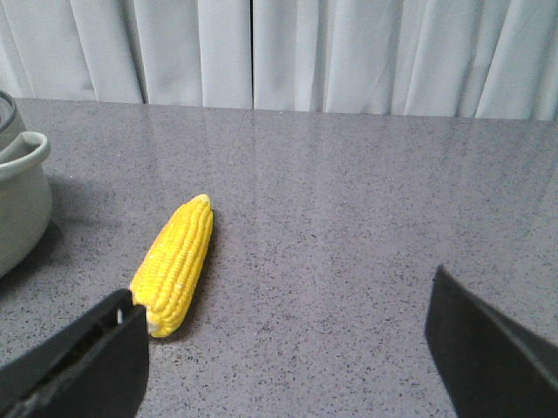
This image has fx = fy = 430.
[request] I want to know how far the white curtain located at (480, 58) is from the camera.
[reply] Approximately 0.698 meters.
